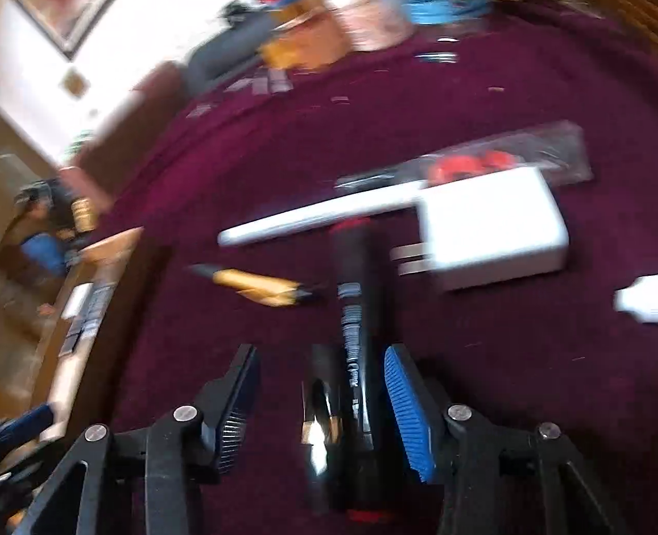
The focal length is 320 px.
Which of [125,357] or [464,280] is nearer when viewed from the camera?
[464,280]

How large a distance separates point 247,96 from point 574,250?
0.515 meters

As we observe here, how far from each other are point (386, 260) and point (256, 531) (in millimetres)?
160

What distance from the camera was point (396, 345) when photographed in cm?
11.3

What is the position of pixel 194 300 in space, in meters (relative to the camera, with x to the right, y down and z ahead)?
(-0.106, 0.026, 0.233)

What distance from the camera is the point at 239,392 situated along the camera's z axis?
8.8 cm

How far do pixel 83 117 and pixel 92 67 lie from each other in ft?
1.783

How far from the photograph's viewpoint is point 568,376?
0.310 feet

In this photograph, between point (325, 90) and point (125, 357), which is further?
point (325, 90)

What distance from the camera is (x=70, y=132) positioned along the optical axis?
1.914 m

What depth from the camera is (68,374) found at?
0.952 feet

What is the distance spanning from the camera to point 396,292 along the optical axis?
156 mm

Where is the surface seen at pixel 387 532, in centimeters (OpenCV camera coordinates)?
(2.5, 10.8, 9.4)

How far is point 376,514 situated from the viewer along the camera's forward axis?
0.315 feet

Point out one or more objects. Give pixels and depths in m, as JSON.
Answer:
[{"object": "black-red marker", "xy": [355, 303], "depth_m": 0.138}, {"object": "shiny black tube", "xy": [319, 427], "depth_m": 0.116}]

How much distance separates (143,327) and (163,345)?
0.156 ft

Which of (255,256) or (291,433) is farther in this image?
(255,256)

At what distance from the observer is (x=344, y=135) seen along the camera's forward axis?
0.258 m
